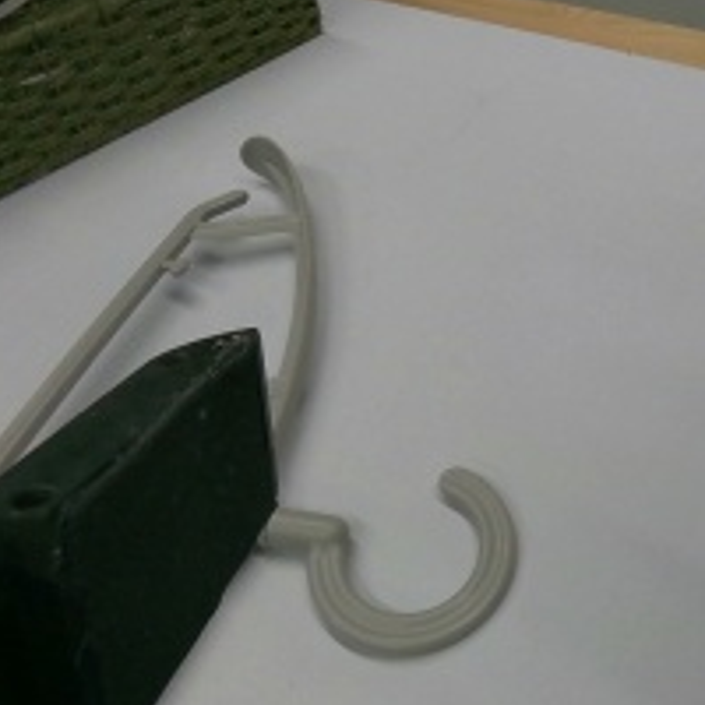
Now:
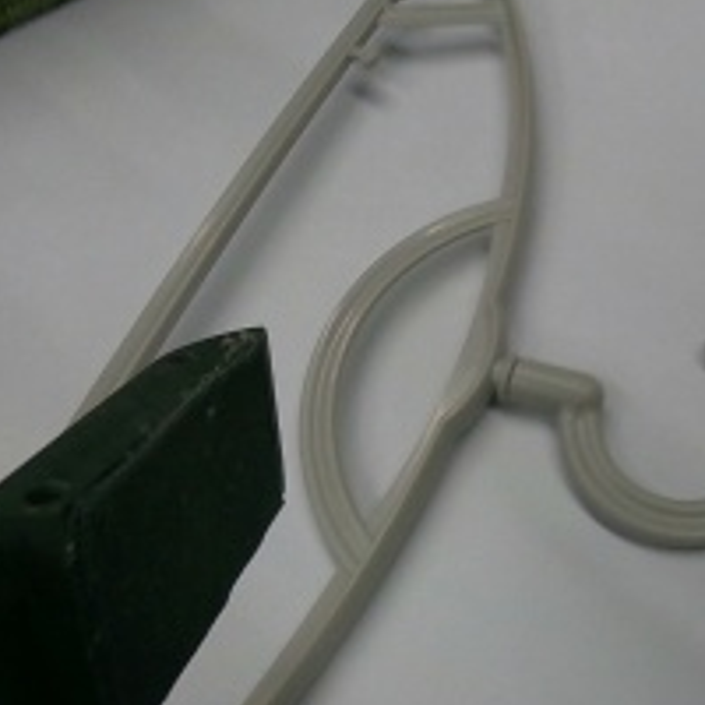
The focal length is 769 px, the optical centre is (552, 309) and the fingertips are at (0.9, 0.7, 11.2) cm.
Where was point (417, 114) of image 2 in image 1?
[223, 310]
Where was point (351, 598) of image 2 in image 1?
out of view
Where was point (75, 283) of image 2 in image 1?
out of view
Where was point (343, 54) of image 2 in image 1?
[155, 266]
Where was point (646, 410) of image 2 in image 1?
[388, 541]
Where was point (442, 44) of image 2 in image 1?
[249, 250]
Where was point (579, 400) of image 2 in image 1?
[326, 538]
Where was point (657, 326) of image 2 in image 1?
[402, 469]
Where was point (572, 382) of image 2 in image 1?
[322, 523]
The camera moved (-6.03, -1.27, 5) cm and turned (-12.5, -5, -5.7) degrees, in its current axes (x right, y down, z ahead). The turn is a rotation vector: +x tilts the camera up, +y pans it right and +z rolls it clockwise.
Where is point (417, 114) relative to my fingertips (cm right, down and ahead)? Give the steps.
Match in image 1: (223, 310)
Lens distortion: small
With the camera's turn undone = (223, 310) rotated by (12.5, 5, 5.7) degrees = (302, 113)
Shift in x = 302 - 417 = -115 px
Pixels from centre = 302 - 552 = -250 px
Depth = (focal length * move right - pixels from centre * move ahead) / shift = (769 * (-6.03) - (-250) * 5) / (-115) = (-4637.07 - (-1250)) / (-115) = -3387.07 / (-115) = 29.5 cm
Right of the camera = (x - centre x) * depth / focal length = (417 - 552) * 29.5 / 769 = -5.2 cm
Down from the camera = (y - centre y) * depth / focal length = (114 - 309) * 29.5 / 769 = -7.5 cm
Offset = (right, down, depth) - fingertips = (-5.2, -7.5, 29.5) - (0.9, 0.7, 11.2) = (-6.1, -8.2, 18.3) cm
If I closed now, would that point be between the fingertips? no
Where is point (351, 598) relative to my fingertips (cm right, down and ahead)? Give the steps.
Match in image 1: out of view, so can't triangulate
Depth ~ 18.1 cm
Right of the camera = (x - centre x) * depth / focal length = (351 - 552) * 18.1 / 769 = -4.7 cm
Down from the camera = (y - centre y) * depth / focal length = (598 - 309) * 18.1 / 769 = 6.8 cm
Offset = (right, down, depth) - fingertips = (-4.7, 6.8, 18.1) - (0.9, 0.7, 11.2) = (-5.6, 6.1, 6.9) cm
If I closed now, would that point be between the fingertips? no
